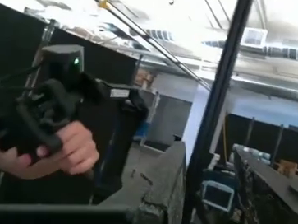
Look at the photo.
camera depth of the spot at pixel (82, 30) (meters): 4.48
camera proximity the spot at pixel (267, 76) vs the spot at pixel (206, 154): spot at pixel (206, 154)
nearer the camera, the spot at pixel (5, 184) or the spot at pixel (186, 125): spot at pixel (5, 184)
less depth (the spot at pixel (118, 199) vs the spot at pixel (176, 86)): spot at pixel (118, 199)
